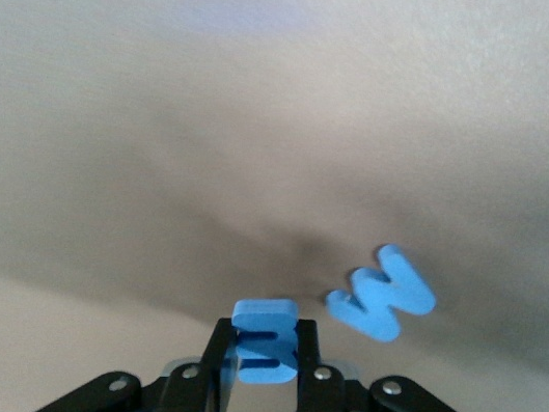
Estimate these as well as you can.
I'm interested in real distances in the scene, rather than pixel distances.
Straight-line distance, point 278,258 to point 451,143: 81 mm.
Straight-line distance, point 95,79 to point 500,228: 161 mm.
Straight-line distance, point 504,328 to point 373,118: 112 mm.
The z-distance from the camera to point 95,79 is 144 mm.
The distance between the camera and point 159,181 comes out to 159 mm.
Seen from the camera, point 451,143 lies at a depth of 141 mm.
